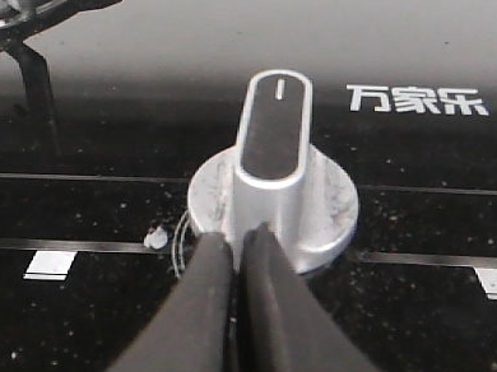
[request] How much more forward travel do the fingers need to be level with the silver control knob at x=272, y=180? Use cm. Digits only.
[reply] 1.5
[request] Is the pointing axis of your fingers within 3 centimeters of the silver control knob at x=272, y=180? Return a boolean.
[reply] True
